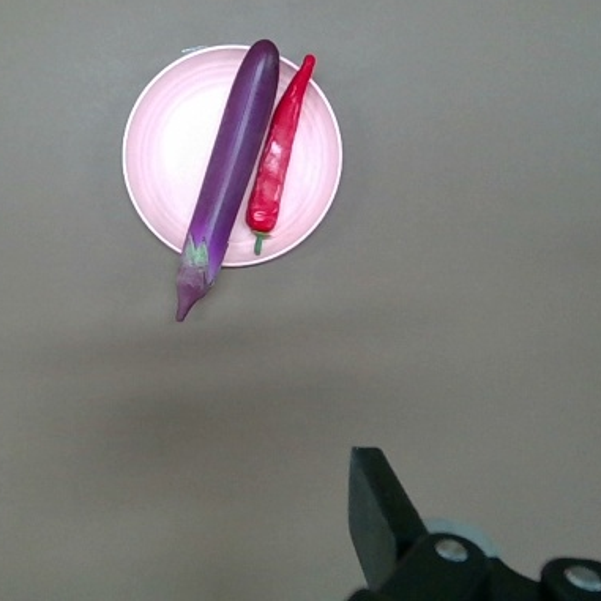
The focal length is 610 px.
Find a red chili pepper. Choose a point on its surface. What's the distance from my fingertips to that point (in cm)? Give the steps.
Where the fingertips would meet: pixel (171, 460), depth ≈ 16.4 cm
Red chili pepper: pixel (265, 194), depth ≈ 54.7 cm
Ahead = object depth − fingertip depth = 54.7 − 16.4 = 38.3 cm
Right of the fingertips ≈ 6.0 cm
Down from the fingertips ≈ -9.3 cm
Total distance = √(ahead² + right² + down²) = √(38.3² + 6.0² + (-9.3)²) = 39.9 cm
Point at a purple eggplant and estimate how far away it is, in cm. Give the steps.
Position in the image: (253, 95)
Edge pixels: (181, 321), (270, 42)
Size in pixels = √((270 − 181)² + (321 − 42)²) = 293 px
Real size ≈ 25.8 cm
Depth = focal length × real size / size in pixels = 610 × 25.8 / 293 = 53.7 cm
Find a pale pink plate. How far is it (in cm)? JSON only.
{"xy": [171, 128], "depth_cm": 57.4}
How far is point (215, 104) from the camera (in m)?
0.572
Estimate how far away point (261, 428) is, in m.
0.595
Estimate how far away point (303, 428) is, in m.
0.594
